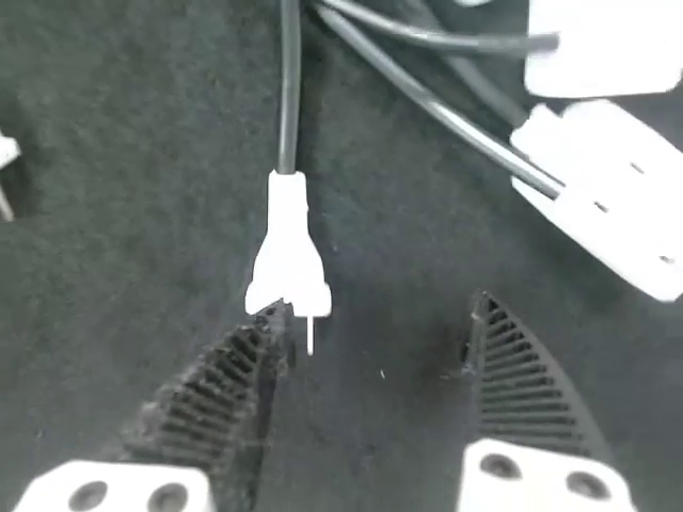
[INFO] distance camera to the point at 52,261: 14.4 cm
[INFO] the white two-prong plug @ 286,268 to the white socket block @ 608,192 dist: 8.3 cm
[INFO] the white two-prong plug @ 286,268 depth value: 13.1 cm
